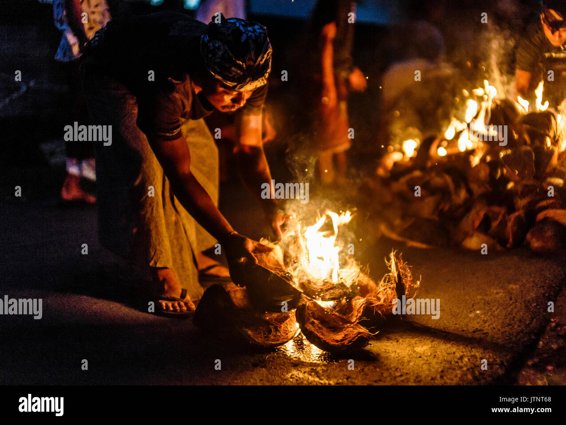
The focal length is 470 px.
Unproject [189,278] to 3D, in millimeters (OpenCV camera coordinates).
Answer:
(-755, 528, 3792)

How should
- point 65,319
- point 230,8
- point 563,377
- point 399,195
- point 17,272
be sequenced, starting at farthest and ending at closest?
1. point 230,8
2. point 399,195
3. point 17,272
4. point 65,319
5. point 563,377

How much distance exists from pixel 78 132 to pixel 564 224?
597 centimetres

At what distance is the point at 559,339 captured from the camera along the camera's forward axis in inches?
117

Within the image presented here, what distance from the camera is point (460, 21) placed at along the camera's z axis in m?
7.98

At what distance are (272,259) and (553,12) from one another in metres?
5.37

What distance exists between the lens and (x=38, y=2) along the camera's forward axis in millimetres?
6797

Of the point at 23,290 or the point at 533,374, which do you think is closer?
the point at 533,374

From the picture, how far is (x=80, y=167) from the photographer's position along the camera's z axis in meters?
6.23

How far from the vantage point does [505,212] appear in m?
4.60

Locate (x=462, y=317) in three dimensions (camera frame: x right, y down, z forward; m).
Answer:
(1.28, 0.74, 3.33)

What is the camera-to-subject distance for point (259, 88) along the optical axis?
3.48 m

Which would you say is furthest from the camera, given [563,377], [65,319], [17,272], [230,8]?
[230,8]

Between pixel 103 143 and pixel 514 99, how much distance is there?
5.23 metres

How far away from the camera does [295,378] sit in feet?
8.77

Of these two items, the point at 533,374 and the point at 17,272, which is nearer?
the point at 533,374

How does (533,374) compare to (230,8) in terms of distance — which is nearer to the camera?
(533,374)

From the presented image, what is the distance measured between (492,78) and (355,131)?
7.37 feet

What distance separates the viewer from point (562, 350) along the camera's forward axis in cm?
287

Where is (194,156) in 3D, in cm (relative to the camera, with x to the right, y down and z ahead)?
(-74, -47, 394)

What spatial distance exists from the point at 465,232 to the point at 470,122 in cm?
145

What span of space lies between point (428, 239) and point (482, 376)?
7.15ft

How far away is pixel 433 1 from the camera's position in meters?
7.81
